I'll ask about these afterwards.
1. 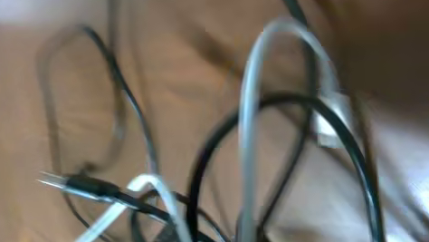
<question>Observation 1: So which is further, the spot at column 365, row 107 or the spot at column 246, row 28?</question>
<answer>Comparing the spot at column 365, row 107 with the spot at column 246, row 28, the object at greater depth is the spot at column 246, row 28.</answer>
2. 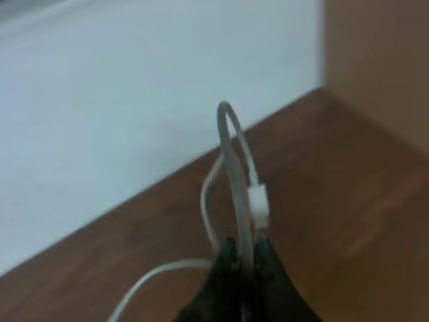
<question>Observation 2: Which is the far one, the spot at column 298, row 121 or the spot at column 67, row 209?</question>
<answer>Of the spot at column 298, row 121 and the spot at column 67, row 209, the camera is farther from the spot at column 298, row 121.</answer>
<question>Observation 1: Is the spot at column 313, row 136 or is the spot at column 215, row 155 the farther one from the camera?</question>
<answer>Of the two, the spot at column 313, row 136 and the spot at column 215, row 155, the farther is the spot at column 215, row 155.</answer>
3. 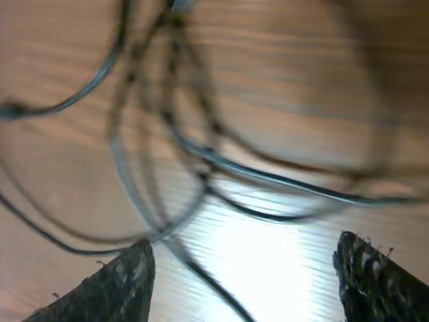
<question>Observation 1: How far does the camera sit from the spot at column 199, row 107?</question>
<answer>Measured from the camera, the spot at column 199, row 107 is 195 mm away.</answer>
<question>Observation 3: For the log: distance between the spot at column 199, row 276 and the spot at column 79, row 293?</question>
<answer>In the real scene, the spot at column 199, row 276 and the spot at column 79, row 293 are separated by 152 mm, point to point.</answer>
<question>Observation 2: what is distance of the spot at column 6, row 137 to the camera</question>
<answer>The distance from the camera to the spot at column 6, row 137 is 439 mm.</answer>
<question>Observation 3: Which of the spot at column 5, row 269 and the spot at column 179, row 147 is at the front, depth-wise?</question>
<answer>Comparing the spot at column 5, row 269 with the spot at column 179, row 147, the nearer to the camera is the spot at column 179, row 147.</answer>
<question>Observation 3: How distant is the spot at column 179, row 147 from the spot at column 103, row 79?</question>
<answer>As the crow flies, the spot at column 103, row 79 to the spot at column 179, row 147 is 76 mm.</answer>
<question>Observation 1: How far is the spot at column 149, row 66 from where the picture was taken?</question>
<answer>The distance from the camera to the spot at column 149, row 66 comes out to 226 mm.</answer>
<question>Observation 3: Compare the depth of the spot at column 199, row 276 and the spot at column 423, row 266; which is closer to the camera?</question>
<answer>Of the spot at column 199, row 276 and the spot at column 423, row 266, the one in front from the camera's view is the spot at column 423, row 266.</answer>
